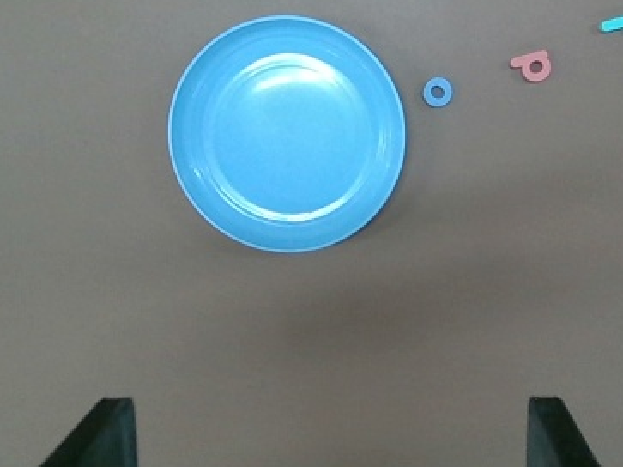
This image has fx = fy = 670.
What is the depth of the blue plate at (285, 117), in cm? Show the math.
Actual size ≈ 19.8 cm
Opposite edges: (286, 16), (286, 251)
Size in the image = 251 - 16 = 235 px
Depth = focal length × actual size / size in the image = 670 × 19.8 / 235 = 56.5 cm
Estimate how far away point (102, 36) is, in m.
0.566
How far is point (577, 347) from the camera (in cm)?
60.3
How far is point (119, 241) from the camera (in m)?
0.589
